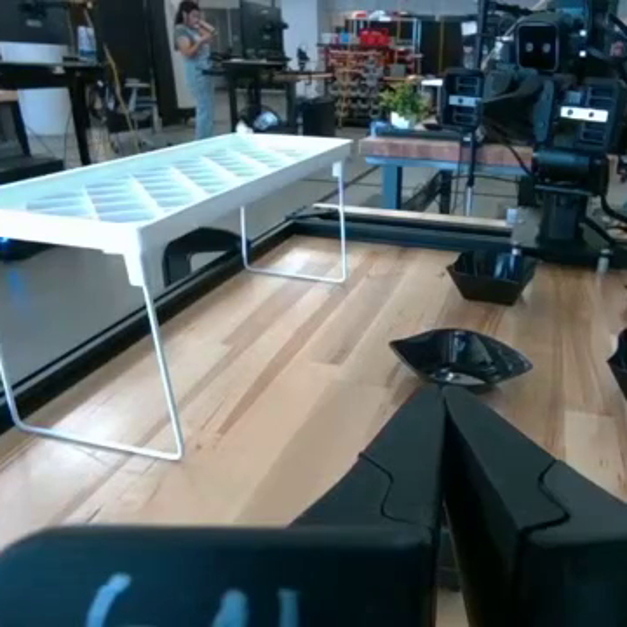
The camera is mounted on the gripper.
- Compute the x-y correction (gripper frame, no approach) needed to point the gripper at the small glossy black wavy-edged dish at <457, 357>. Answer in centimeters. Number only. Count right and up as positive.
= (3.7, -13.2)
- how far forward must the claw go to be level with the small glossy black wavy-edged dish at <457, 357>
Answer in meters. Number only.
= 0.331
